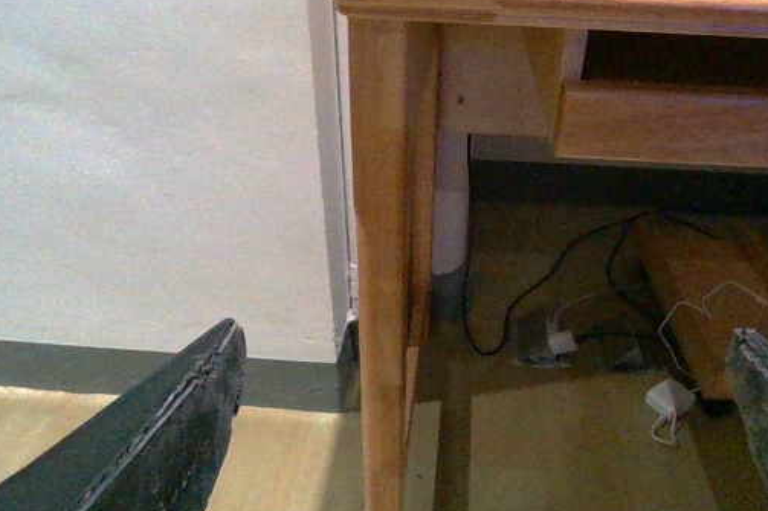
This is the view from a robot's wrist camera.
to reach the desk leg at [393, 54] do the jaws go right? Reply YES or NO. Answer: NO
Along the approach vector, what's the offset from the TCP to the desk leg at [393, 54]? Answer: Approx. 12.0 inches
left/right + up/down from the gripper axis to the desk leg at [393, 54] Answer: Left by 1.3 inches; down by 1.3 inches
